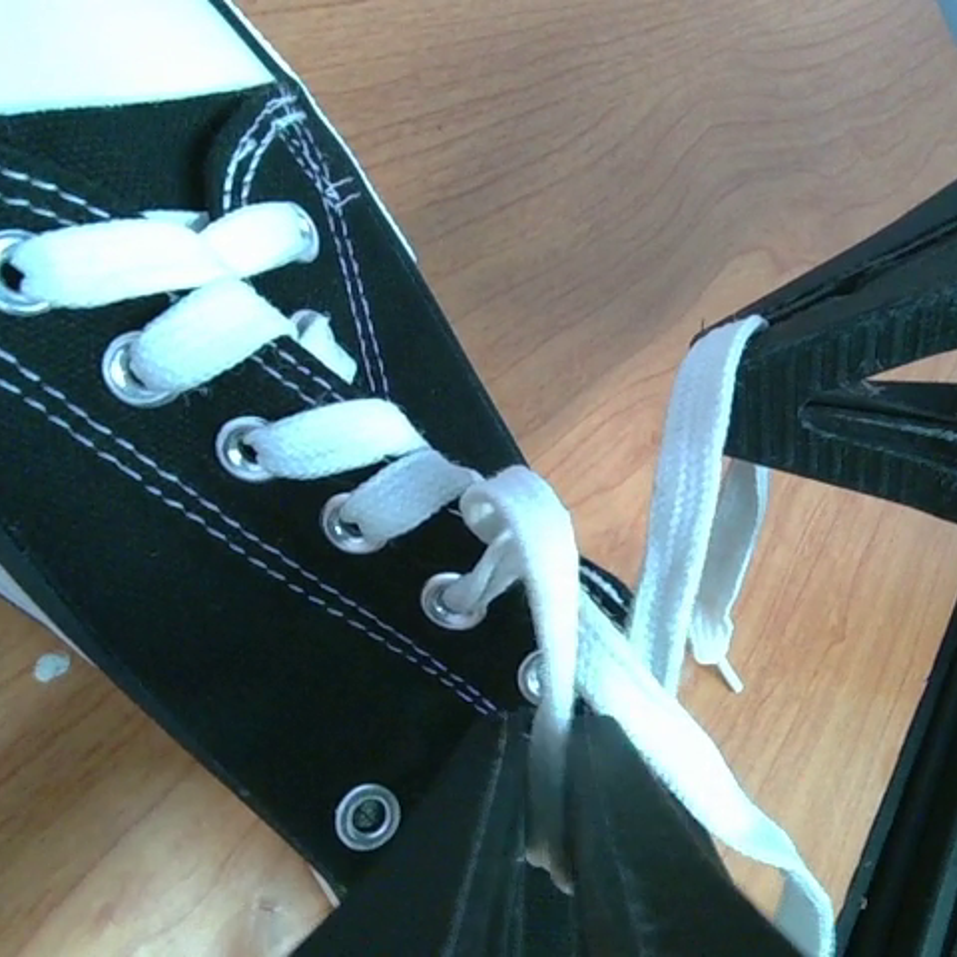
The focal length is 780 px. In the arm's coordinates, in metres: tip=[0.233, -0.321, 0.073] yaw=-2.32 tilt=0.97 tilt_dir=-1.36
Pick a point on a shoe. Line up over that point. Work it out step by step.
Shoe: at (212, 437)
Where the gripper would land: (434, 757)
Gap right in the image ≈ -0.038 m
Gap up in the image ≈ 0.041 m
Image right, in the arm's axes = (cos(yaw), sin(yaw)) = (cos(-2.32), sin(-2.32)) = (-0.681, -0.732)
Image up, in the arm's axes = (-sin(yaw), cos(yaw)) = (0.732, -0.681)
Move = gap right × image right + gap up × image up = -0.038 × (-0.681, -0.732) + 0.041 × (0.732, -0.681) = (0.056, 0.000) m
Goal = tip + move = (0.233, -0.321) + (0.056, 0.000) = (0.289, -0.321) m
Length of the move = √(0.056² + 0.000²) = 0.056 m
Lined up before moving (within 0.02 m)? 0.056 ≥ 0.02, so no
